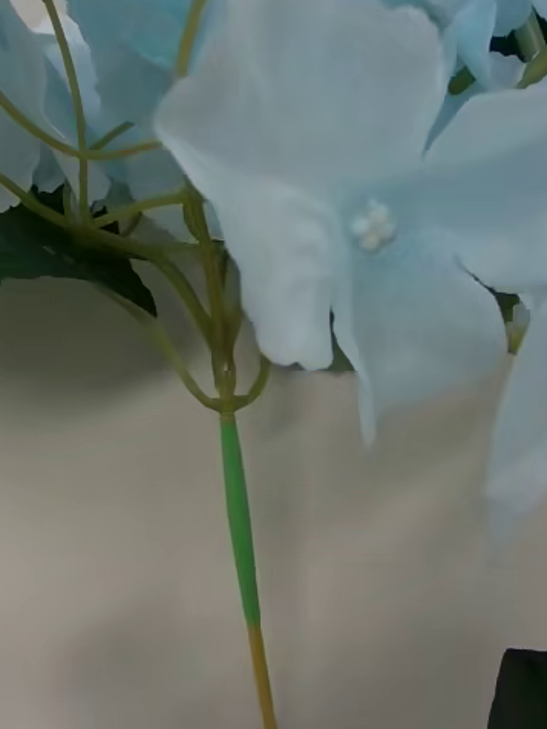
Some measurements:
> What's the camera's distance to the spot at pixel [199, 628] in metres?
About 0.155 m.
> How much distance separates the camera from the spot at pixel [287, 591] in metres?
About 0.159 m.
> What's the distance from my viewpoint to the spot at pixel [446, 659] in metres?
About 0.165 m.
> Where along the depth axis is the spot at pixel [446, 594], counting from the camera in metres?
About 0.166 m.
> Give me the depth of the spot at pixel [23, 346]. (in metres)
About 0.151 m.
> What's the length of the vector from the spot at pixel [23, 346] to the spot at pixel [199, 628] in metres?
About 0.087 m.
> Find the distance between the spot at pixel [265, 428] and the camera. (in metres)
About 0.160 m.
